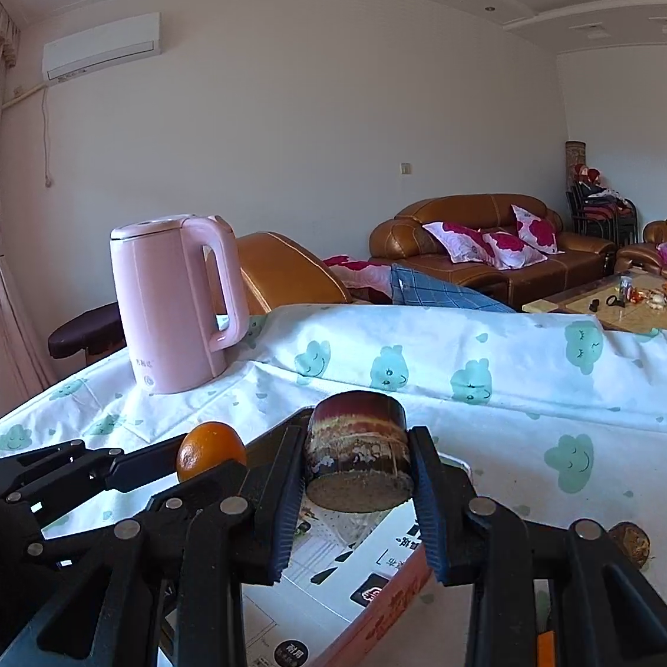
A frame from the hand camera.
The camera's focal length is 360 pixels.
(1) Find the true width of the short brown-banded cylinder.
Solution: Around 3.1 centimetres.
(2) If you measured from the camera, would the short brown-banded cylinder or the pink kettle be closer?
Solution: The short brown-banded cylinder.
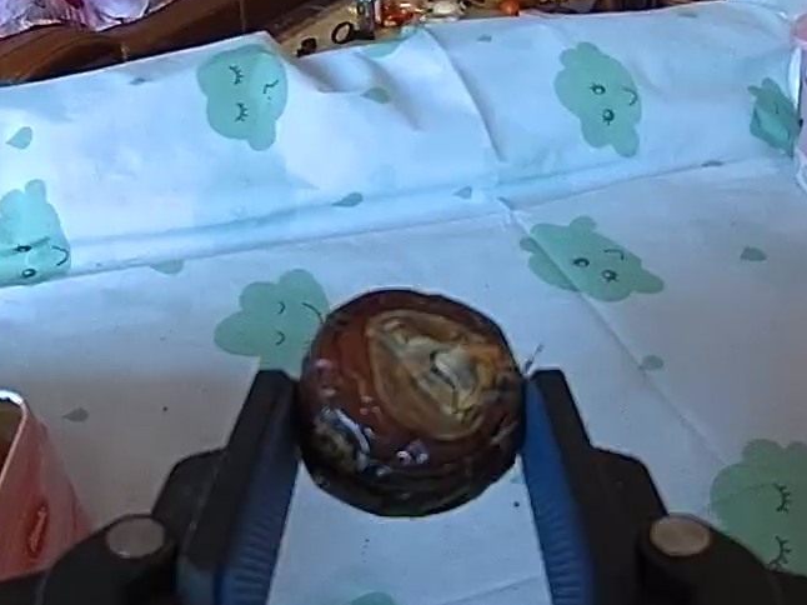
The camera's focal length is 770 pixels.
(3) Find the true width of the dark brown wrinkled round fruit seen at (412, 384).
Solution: Around 3.3 centimetres.
